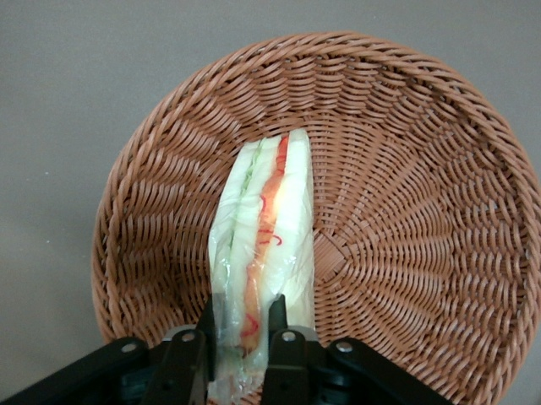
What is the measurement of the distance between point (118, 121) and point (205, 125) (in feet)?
0.246

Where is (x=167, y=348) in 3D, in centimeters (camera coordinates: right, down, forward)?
(-3.5, 4.8, 11.0)

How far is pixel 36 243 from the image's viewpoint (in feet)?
0.788

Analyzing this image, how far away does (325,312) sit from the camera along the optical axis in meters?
0.251

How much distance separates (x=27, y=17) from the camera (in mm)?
233

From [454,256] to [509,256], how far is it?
0.036 metres

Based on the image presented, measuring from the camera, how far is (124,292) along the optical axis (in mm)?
207

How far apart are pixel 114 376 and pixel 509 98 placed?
33.4 cm

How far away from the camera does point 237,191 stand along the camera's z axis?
197 mm

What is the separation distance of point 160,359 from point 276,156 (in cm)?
13.5

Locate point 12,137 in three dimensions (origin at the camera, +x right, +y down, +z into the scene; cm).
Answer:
(-18.8, -5.0, 23.5)

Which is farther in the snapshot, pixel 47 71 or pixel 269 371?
pixel 47 71

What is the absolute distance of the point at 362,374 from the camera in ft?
0.316

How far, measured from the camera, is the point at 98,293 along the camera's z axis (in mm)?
198

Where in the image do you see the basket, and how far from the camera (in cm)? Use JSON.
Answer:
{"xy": [406, 211], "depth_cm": 24.9}

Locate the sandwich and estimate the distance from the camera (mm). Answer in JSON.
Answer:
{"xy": [270, 211], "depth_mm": 183}

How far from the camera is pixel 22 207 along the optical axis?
9.38 inches

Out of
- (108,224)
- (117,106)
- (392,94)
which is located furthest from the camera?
(117,106)
